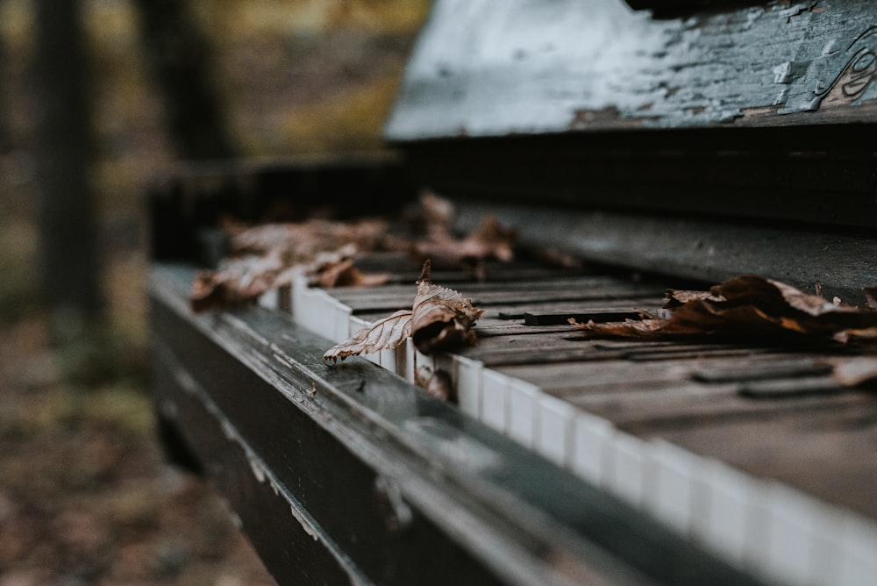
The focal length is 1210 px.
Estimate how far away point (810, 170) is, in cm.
45.1
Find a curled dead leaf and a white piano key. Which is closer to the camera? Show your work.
Curled dead leaf: pixel (417, 324), depth ≈ 38.5 cm
White piano key: pixel (724, 510), depth ≈ 28.8 cm
Comparison: 28.8 < 38.5
Closer: white piano key
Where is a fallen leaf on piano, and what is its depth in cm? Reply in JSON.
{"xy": [288, 259], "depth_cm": 55.7}
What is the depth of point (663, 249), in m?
0.52
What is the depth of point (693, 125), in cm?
47.9
